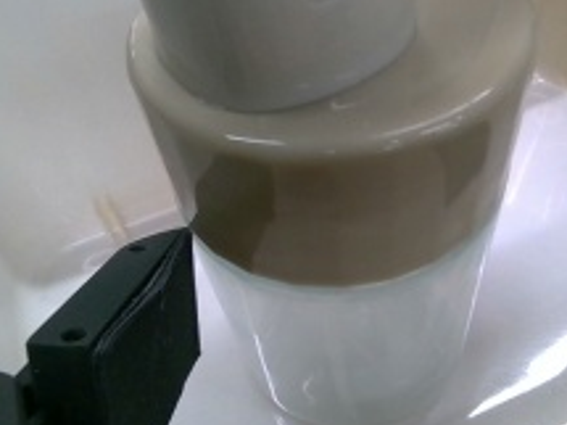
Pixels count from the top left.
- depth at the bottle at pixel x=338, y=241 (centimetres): 8.0
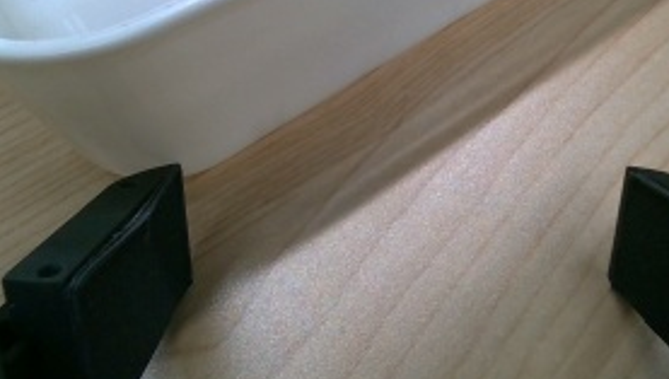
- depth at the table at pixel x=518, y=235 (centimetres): 10.8
